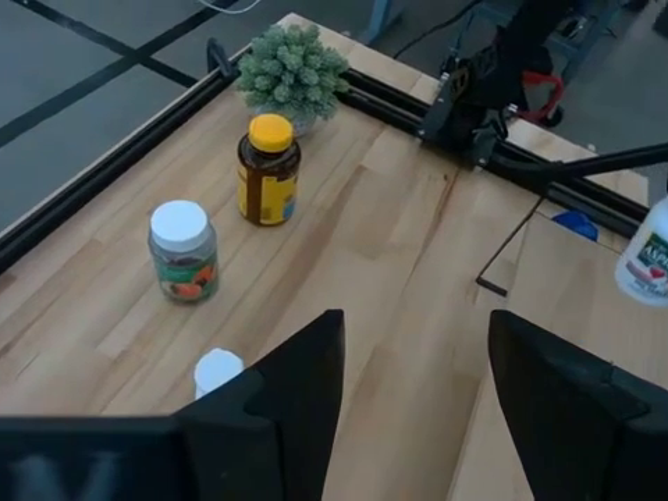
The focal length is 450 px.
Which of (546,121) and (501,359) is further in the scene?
(546,121)

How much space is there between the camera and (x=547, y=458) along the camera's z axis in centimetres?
7.4

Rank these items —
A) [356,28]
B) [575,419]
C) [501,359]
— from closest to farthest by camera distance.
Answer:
1. [575,419]
2. [501,359]
3. [356,28]

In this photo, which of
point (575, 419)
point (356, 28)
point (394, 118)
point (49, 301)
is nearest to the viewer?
point (575, 419)

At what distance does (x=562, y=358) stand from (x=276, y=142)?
45.7 cm

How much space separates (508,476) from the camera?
0.316m

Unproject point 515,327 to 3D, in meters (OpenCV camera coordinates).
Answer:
(0.037, 0.016, 0.089)

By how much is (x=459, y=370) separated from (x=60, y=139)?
1.784m

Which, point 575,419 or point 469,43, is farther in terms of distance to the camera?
point 469,43

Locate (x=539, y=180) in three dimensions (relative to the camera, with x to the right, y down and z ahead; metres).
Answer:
(0.337, -0.116, 0.710)

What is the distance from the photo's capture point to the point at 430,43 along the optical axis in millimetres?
2586

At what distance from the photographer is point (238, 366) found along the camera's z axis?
1.316 ft

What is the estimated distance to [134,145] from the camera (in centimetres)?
62.0

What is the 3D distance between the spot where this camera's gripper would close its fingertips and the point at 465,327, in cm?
47.6

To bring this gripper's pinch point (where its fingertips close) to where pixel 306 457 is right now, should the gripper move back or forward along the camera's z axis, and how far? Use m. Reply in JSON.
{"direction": "back", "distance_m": 0.035}

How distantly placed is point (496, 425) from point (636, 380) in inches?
12.02

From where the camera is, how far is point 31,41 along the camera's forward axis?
206.2 centimetres

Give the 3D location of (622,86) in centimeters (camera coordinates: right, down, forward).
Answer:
(182.3, -103.7, 266.9)

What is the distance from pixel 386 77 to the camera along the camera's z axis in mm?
830

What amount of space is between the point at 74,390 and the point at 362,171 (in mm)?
449

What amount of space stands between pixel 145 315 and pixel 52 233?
15.2 centimetres

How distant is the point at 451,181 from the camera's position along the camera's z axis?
705 mm

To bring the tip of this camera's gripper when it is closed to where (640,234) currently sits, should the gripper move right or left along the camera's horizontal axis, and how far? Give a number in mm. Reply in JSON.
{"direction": "right", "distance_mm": 197}

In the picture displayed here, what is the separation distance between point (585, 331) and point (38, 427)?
44.9 cm

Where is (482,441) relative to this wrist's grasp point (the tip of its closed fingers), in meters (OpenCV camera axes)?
(0.090, 0.124, 0.220)

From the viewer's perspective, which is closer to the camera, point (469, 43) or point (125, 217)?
point (125, 217)

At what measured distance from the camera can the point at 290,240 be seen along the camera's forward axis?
0.590 m
